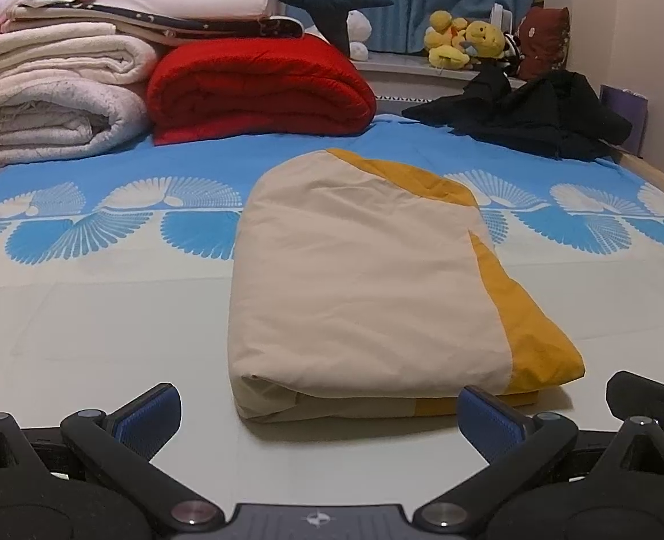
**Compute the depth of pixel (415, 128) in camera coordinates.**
roughly 117 centimeters

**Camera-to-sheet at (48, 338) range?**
roughly 39 centimeters

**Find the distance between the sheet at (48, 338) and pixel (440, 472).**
roughly 42 centimeters

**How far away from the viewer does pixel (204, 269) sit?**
roughly 53 centimeters

